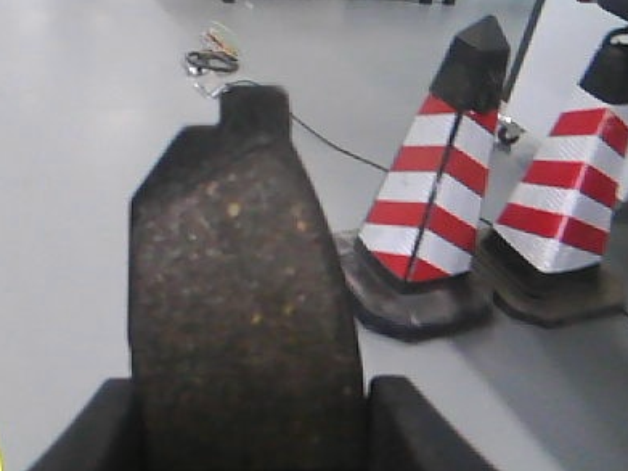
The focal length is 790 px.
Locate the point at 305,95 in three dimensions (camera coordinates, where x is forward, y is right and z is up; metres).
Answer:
(2.806, -0.030, 0.496)

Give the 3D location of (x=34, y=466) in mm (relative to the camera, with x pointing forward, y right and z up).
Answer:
(103, -37, -31)

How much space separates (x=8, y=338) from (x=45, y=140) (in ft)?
2.701

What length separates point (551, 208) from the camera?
6.333 ft

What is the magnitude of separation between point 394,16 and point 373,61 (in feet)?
2.079

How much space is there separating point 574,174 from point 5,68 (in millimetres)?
1768

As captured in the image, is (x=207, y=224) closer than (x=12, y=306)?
Yes

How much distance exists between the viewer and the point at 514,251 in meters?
2.027

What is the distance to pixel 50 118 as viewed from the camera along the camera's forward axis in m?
2.303

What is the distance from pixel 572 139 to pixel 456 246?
1.224 ft

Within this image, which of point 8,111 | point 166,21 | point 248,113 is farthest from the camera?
point 166,21

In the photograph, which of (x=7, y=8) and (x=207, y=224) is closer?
(x=207, y=224)

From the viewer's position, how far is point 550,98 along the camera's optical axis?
2.573m

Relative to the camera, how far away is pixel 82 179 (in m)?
2.056

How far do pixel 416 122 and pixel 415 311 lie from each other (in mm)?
415

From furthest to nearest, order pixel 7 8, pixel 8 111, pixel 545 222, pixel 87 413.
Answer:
pixel 7 8 → pixel 8 111 → pixel 545 222 → pixel 87 413

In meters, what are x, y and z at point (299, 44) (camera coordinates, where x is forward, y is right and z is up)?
(3.211, -0.060, 0.776)

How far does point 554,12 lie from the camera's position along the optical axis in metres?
2.503

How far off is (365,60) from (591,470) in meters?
2.019

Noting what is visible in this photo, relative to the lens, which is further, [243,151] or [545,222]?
[545,222]

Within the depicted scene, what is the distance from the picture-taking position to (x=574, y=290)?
79.97 inches

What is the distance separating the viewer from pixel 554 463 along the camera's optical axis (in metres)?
1.580

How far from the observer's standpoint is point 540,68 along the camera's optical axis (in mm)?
2589
